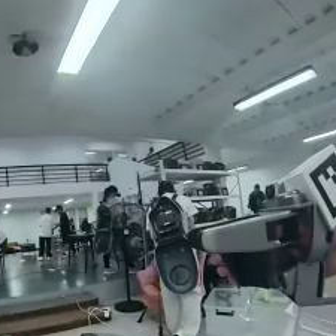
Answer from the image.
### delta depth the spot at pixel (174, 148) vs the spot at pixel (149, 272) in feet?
~9.3 feet

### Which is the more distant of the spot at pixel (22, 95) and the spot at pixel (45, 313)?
the spot at pixel (22, 95)

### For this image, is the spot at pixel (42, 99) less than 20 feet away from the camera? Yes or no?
yes

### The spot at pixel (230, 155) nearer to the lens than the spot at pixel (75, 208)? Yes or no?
no

